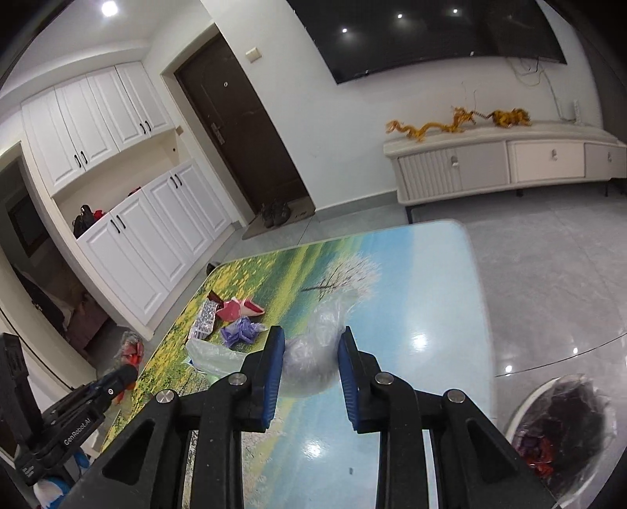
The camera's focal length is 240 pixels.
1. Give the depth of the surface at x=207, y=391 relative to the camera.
7.0 centimeters
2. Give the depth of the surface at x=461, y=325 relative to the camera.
20.9 centimeters
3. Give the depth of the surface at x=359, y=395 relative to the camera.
7.2 centimeters
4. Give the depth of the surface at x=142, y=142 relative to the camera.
151.8 centimeters
